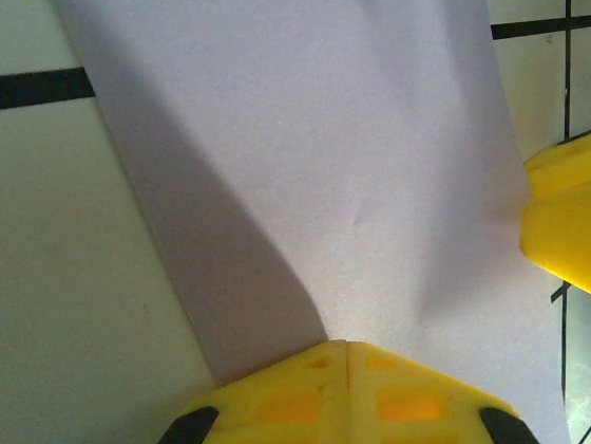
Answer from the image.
Right now, the paper at pixel <317, 113> is 5cm from the gripper tips.
